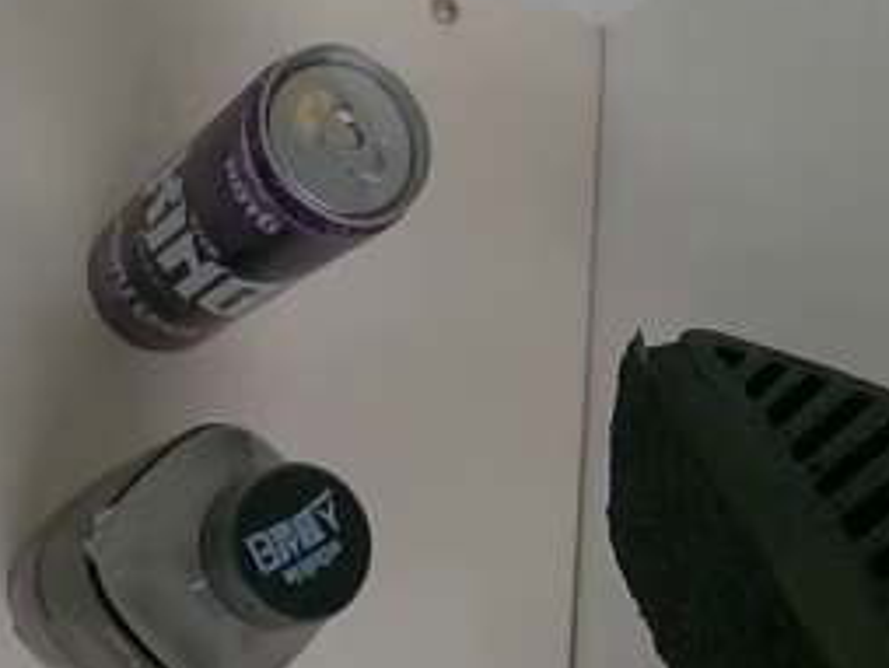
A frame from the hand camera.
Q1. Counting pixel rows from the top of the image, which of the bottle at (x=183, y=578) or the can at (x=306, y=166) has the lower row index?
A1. the can

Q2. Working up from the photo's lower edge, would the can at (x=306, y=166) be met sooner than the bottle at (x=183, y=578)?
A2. no

